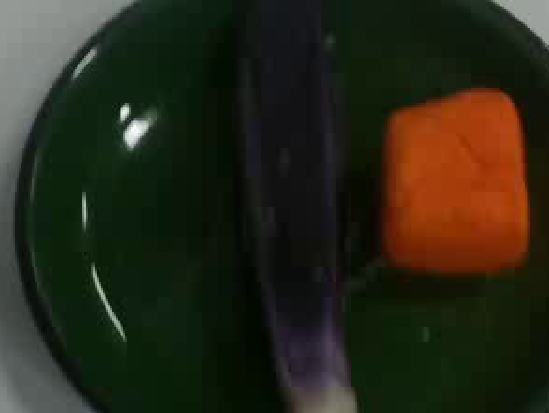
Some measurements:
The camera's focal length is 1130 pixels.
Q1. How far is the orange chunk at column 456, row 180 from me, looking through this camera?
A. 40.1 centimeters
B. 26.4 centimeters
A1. A

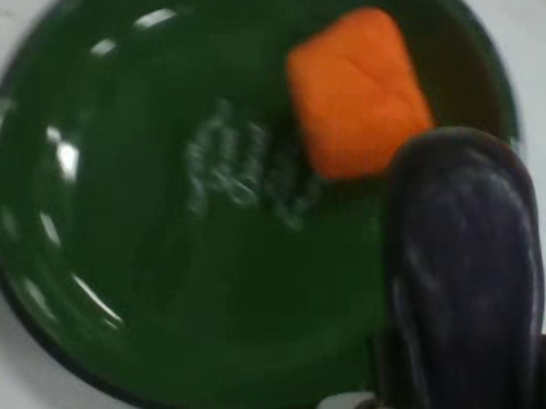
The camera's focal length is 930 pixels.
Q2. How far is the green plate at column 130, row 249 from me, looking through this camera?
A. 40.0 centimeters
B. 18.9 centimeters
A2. A

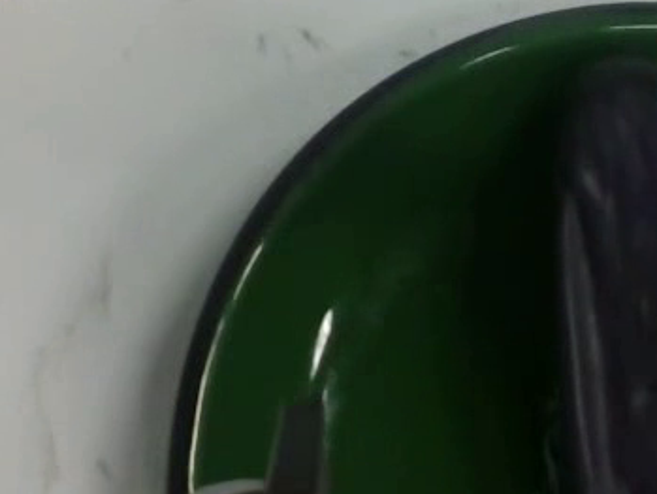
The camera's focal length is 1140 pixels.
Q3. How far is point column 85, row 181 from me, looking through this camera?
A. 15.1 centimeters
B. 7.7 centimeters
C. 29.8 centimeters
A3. C

